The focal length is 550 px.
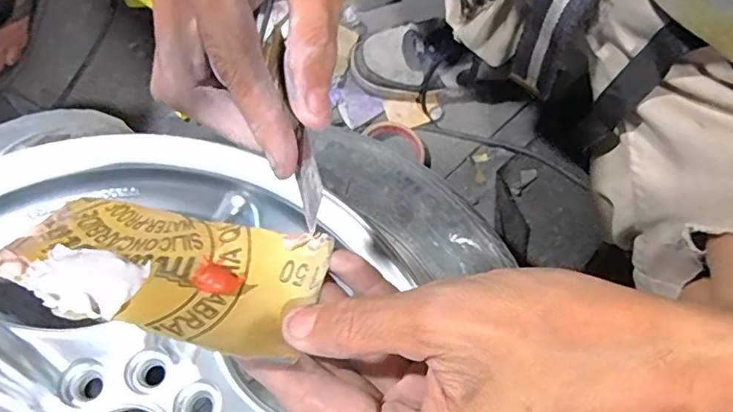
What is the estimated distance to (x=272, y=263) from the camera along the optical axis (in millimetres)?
221

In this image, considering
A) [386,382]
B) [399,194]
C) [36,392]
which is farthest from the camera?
[399,194]

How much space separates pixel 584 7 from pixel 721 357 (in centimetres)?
28.7

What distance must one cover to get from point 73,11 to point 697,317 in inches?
34.04

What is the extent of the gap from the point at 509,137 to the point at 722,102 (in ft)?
1.24

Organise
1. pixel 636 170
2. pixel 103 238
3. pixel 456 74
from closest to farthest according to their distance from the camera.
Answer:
1. pixel 103 238
2. pixel 636 170
3. pixel 456 74

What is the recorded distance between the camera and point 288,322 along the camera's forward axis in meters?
0.20

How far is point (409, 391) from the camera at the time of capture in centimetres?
18.7

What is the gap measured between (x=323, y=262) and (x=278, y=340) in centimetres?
3.7

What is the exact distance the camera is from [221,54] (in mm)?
215

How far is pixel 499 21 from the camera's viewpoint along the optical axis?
487mm

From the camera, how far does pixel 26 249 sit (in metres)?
0.20

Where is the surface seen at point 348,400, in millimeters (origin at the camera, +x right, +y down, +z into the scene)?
(-6, 61, 167)

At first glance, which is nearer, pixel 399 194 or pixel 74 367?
pixel 74 367

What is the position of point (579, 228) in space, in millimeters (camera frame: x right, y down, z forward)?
(263, 29, 670)

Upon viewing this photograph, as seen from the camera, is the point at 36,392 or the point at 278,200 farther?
the point at 278,200

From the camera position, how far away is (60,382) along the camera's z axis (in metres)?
0.34

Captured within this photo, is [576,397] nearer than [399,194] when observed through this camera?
Yes

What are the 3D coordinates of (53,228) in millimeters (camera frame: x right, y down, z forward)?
(-121, 9, 215)

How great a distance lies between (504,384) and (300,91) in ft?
0.46

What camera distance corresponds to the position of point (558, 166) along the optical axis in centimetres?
68.5

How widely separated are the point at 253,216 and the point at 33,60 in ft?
1.83

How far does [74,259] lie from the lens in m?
0.20
